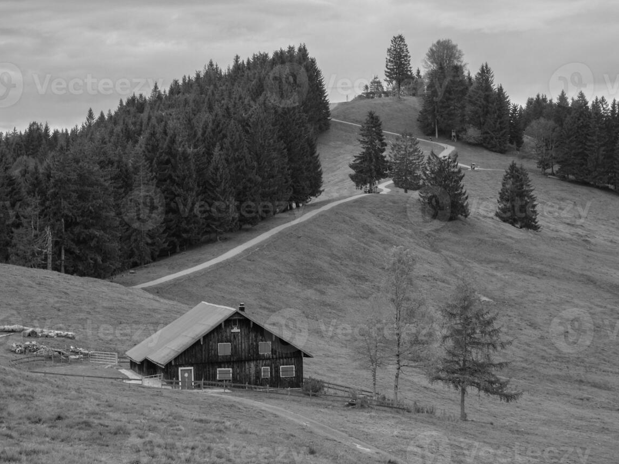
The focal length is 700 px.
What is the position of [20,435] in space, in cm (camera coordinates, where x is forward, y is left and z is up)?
(2299, 933, -656)

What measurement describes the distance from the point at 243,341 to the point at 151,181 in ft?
123

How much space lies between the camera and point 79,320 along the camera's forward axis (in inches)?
2065

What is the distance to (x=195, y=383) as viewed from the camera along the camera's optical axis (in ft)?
140

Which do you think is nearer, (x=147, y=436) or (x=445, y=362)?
(x=147, y=436)

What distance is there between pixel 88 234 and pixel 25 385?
39.6 metres

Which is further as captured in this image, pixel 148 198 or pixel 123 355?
pixel 148 198

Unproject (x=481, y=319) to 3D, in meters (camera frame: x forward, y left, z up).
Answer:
(43.05, -10.53, -5.40)

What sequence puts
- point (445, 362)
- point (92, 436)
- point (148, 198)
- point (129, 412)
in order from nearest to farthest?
point (92, 436) < point (129, 412) < point (445, 362) < point (148, 198)

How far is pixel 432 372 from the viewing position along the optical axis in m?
43.8

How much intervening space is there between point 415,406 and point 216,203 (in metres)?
42.4

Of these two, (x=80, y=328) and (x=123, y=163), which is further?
(x=123, y=163)

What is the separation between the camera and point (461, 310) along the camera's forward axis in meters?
43.1

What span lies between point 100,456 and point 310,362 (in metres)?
30.3

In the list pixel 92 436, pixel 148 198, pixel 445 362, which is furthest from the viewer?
pixel 148 198

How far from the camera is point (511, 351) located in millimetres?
60967

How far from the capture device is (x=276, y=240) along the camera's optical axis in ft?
254

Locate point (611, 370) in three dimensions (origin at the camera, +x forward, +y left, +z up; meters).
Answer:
(59.79, -25.80, -11.87)

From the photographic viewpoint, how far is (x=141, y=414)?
28463 mm

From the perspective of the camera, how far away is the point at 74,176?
67.6 meters

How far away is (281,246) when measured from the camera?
7609 cm

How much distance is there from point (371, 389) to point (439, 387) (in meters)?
8.53

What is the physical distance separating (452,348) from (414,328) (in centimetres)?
431
